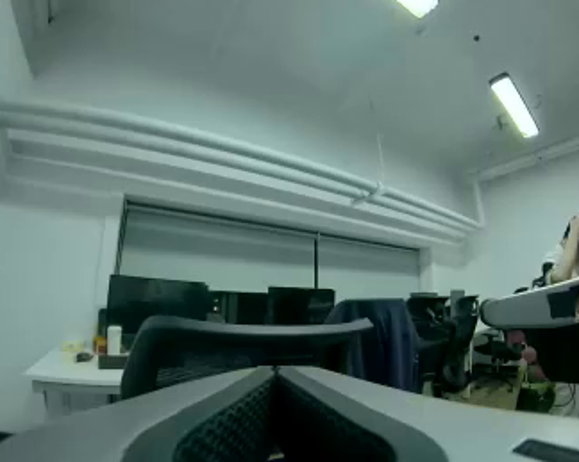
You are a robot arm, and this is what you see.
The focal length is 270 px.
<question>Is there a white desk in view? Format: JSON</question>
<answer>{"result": true}</answer>
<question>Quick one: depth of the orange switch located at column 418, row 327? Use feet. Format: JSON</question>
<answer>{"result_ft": null}</answer>
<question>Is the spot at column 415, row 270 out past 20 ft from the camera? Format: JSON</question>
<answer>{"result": false}</answer>
